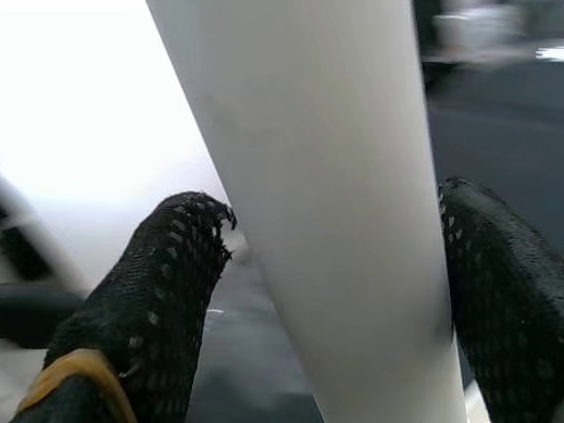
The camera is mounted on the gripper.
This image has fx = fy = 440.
estimated depth of the spot at 467,229 = 7.5 centimetres
measured depth of the spot at 379,409 = 8.3 centimetres
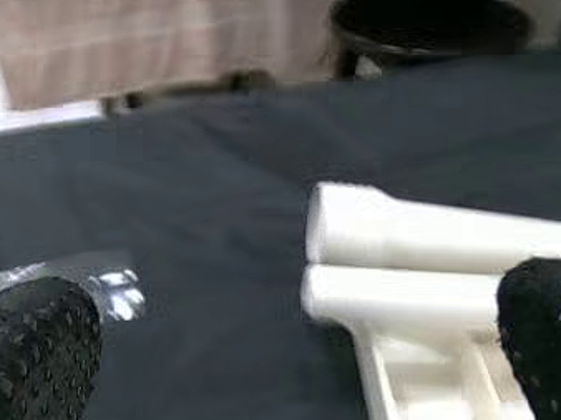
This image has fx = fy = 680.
estimated depth of the spot at 452,219 = 34.4 centimetres
measured depth of the spot at 22,203 = 43.5 centimetres
